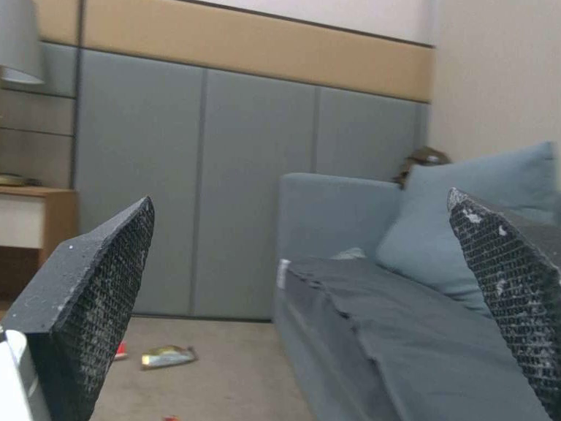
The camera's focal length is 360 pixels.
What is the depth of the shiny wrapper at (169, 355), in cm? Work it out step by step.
Real size ≈ 20.2 cm
Opposite edges: (141, 360), (195, 352)
Size in pixels = √((195 - 141)² + (360 - 352)²) = 55 px
Depth = focal length × real size / size in pixels = 360 × 20.2 / 55 = 132.2 cm
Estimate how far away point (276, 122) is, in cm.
172.3
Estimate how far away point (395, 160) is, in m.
1.834
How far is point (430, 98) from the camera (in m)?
1.846
